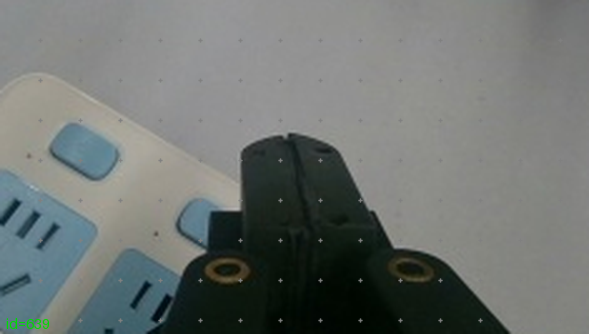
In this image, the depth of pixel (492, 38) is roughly 23.4 cm.
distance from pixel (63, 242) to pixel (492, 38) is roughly 18.6 cm
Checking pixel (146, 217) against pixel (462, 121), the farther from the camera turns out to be pixel (462, 121).
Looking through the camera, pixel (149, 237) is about 14.8 cm away.
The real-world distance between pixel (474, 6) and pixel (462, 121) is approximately 5.7 cm.
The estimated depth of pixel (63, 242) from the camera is 14.2 cm.
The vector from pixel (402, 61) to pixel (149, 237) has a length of 12.6 cm.
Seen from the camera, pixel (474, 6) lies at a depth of 23.9 cm.
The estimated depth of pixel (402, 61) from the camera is 22.1 cm.
